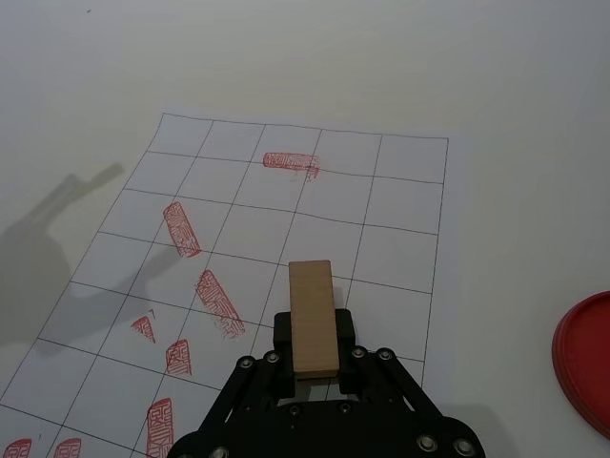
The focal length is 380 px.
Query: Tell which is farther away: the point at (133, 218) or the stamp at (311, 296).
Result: The point at (133, 218) lies farther out.
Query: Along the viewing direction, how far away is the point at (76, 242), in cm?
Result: The depth is 20.4 cm.
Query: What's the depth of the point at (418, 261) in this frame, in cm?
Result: I'd estimate 17.5 cm.
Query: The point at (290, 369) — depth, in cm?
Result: It's 15.4 cm away.
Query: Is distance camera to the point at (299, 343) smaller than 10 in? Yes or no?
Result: yes
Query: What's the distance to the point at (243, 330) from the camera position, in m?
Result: Around 0.169 m.
